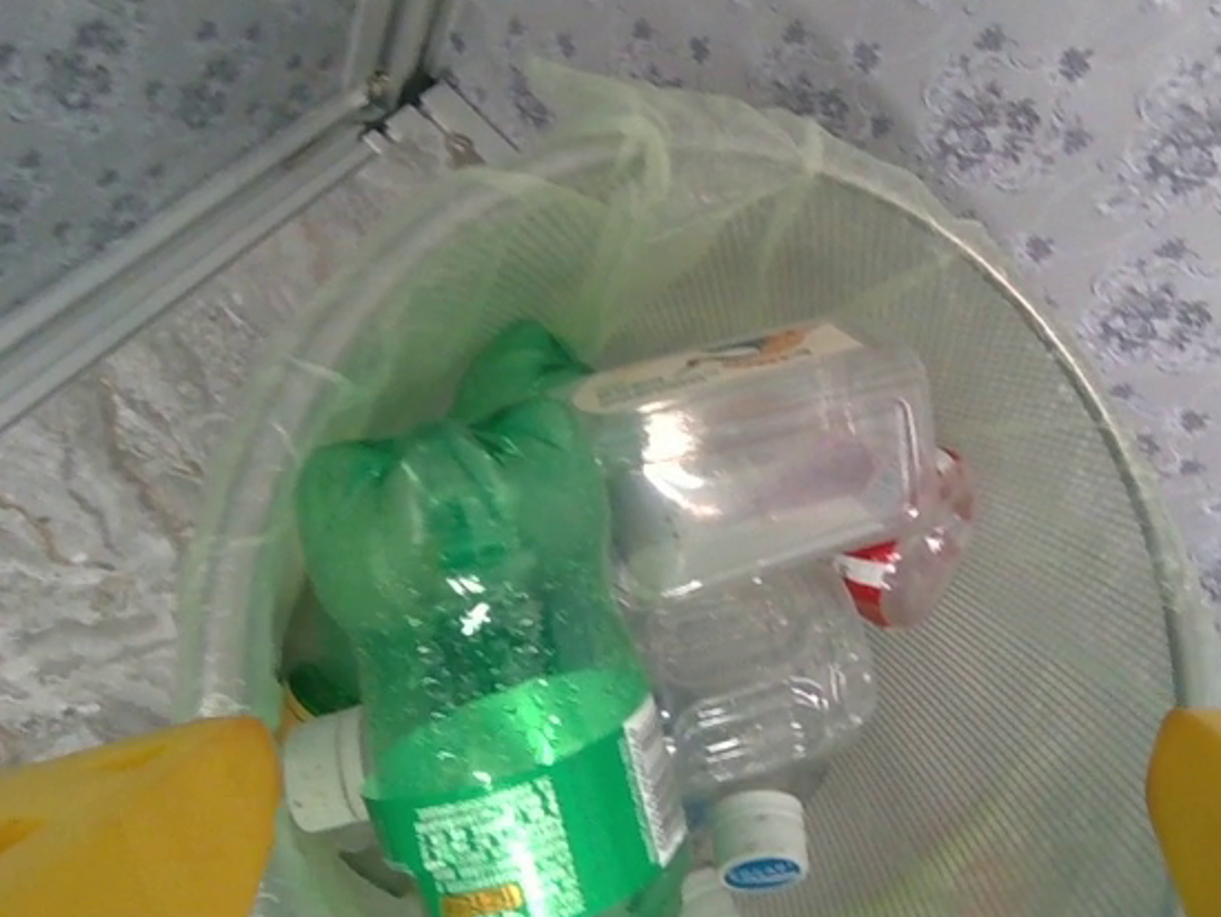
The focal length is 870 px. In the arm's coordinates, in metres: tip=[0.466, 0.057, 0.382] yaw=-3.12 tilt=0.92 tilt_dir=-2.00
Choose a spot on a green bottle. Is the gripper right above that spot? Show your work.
Green bottle: pixel (520, 791)
Going straight down, the gripper lands at: (495, 760)
Gap right in the picture ~ 0.006 m
Gap up in the picture ~ -0.005 m
Picture right, in the arm's axes = (cos(yaw), sin(yaw)) = (cos(-3.12), sin(-3.12)) = (-1.000, -0.022)
Picture up, in the arm's axes = (-sin(yaw), cos(yaw)) = (0.022, -1.000)
Move = gap right * picture right + gap up * picture up = 0.006 * (-1.000, -0.022) + (-0.005) * (0.022, -1.000) = (-0.006, 0.005) m
New position = tip + move = (0.466, 0.057) + (-0.006, 0.005) = (0.460, 0.062) m
Distance to move = sqrt((-0.006)**2 + 0.005**2) = 0.008 m
Lined up (within 0.02 m)? 0.008 < 0.02, so yes
